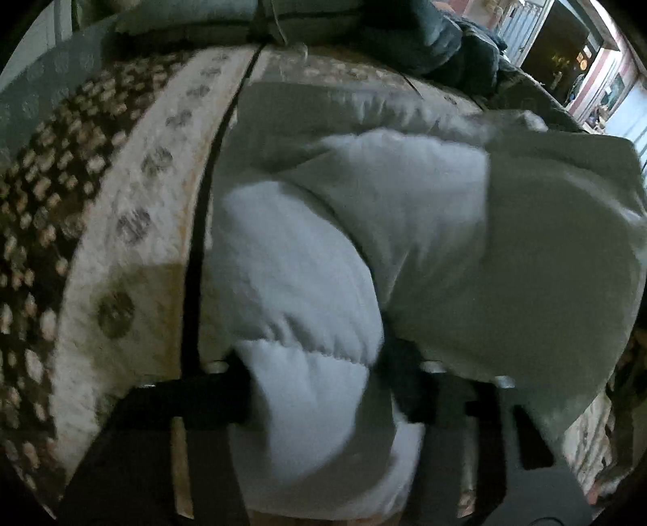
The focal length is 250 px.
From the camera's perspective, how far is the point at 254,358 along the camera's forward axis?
3.17 inches

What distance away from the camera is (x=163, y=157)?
272mm

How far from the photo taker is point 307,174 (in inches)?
4.60

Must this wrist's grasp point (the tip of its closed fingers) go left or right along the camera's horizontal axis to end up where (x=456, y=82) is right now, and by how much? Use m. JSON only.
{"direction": "right", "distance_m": 0.464}

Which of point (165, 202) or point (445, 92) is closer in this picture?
point (165, 202)

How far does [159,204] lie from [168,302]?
121 mm

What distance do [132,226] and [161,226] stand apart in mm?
40

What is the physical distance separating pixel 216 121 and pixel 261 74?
8.49 inches

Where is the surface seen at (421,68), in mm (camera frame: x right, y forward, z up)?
(313, 578, 607)

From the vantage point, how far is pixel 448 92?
615 millimetres

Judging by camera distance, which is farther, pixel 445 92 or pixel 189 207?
pixel 445 92

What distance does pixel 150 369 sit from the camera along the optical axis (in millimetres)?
164

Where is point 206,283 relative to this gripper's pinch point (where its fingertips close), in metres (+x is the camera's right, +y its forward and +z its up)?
(-0.107, 0.084, 0.014)

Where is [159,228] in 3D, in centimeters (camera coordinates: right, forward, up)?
(-17.5, 22.8, 3.4)

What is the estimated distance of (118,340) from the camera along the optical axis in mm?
166

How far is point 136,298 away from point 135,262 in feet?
0.130

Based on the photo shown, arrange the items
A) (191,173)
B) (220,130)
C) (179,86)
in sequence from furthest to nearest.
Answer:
(179,86) → (220,130) → (191,173)

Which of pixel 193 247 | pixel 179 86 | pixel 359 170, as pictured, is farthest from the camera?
pixel 179 86

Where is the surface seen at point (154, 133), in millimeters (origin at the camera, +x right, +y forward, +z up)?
(-264, 291, 197)

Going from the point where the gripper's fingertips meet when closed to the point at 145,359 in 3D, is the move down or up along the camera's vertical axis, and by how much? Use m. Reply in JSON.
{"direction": "down", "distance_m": 0.052}

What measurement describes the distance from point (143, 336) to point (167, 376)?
4.3cm

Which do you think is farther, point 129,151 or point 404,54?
point 404,54

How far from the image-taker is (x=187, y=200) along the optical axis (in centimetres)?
24.9

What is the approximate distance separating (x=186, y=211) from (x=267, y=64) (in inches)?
18.36

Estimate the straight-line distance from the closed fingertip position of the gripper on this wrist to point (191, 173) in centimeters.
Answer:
25.4

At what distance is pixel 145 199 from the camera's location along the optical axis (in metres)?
0.240

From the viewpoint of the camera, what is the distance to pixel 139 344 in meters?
0.171
